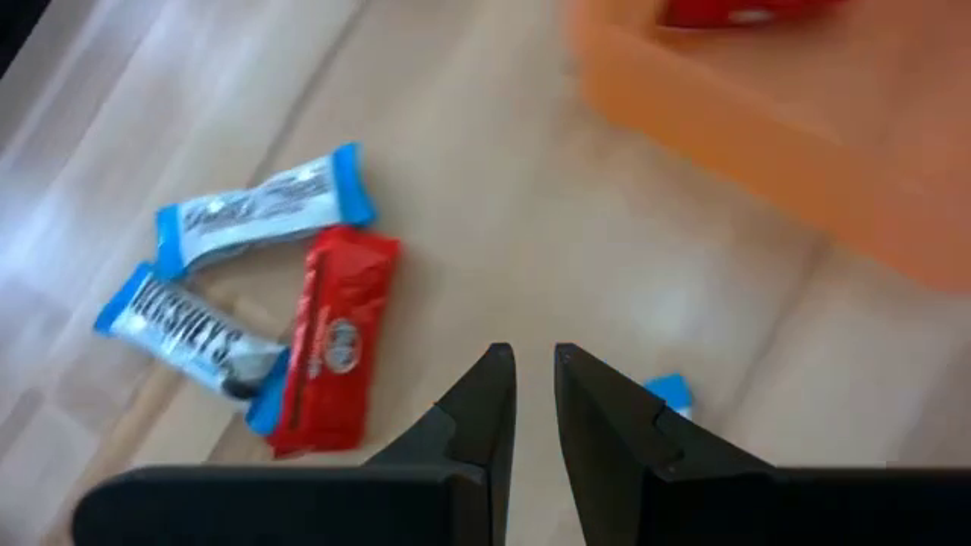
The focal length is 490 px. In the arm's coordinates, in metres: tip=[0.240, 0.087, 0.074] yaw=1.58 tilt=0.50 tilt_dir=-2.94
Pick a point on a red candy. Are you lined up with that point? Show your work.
Red candy: at (352, 258)
Spot straight below the gripper: (538, 356)
Gap right in the image ~ -0.070 m
Gap up in the image ~ 0.037 m
Image right, in the arm's axes = (cos(yaw), sin(yaw)) = (cos(1.58), sin(1.58)) = (-0.009, 1.000)
Image up, in the arm's axes = (-sin(yaw), cos(yaw)) = (-1.000, -0.009)
Move = gap right * image right + gap up * image up = -0.070 * (-0.009, 1.000) + 0.037 * (-1.000, -0.009) = (-0.036, -0.070) m
Target = tip + move = (0.240, 0.087) + (-0.036, -0.070) = (0.204, 0.017) m
Length of the move = sqrt((-0.036)**2 + (-0.070)**2) = 0.079 m
Lined up (within 0.02 m)? 0.079 >= 0.02, so no
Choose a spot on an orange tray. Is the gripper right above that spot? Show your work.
Orange tray: at (813, 105)
Spot straight below the gripper: (538, 356)
Gap right in the image ~ 0.106 m
Gap up in the image ~ 0.095 m
Image right, in the arm's axes = (cos(yaw), sin(yaw)) = (cos(1.58), sin(1.58)) = (-0.009, 1.000)
Image up, in the arm's axes = (-sin(yaw), cos(yaw)) = (-1.000, -0.009)
Move = gap right * image right + gap up * image up = 0.106 * (-0.009, 1.000) + 0.095 * (-1.000, -0.009) = (-0.096, 0.105) m
Target = tip + move = (0.240, 0.087) + (-0.096, 0.105) = (0.144, 0.192) m
Length of the move = sqrt((-0.096)**2 + 0.105**2) = 0.142 m
Lined up (within 0.02 m)? 0.142 >= 0.02, so no
